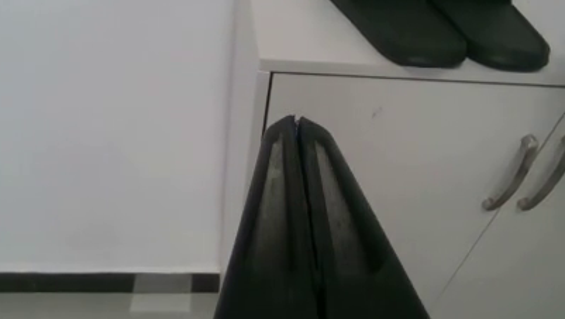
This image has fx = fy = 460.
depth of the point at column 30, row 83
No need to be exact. 57 centimeters.
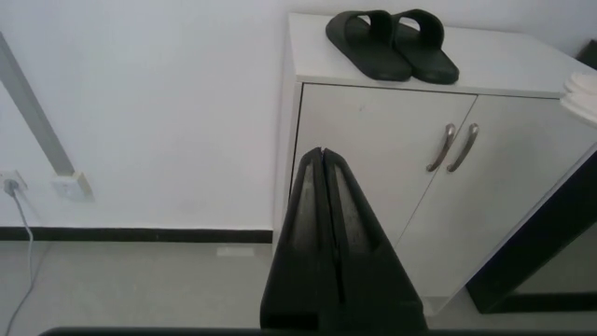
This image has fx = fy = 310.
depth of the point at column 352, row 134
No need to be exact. 40 centimeters.
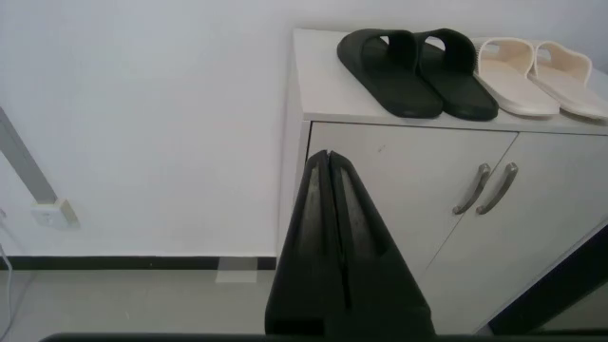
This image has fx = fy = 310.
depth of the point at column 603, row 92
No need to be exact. 42 centimeters.
